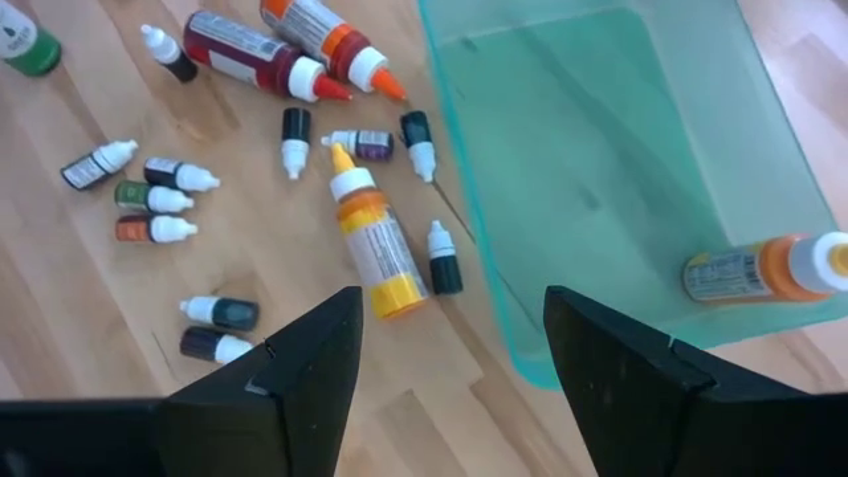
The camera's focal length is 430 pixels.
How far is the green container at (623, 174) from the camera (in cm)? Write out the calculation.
True span ≈ 23.9 cm
Edge pixels: (469, 195), (789, 124)
Span in the image = √((789 − 469)² + (195 − 124)²) = 328 px
Distance from the camera = focal length × true span ÷ span in the image = 430 × 23.9 ÷ 328 = 31.3 cm
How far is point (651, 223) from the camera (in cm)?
29.4
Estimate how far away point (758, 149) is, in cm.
30.4
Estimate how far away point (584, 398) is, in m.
0.090
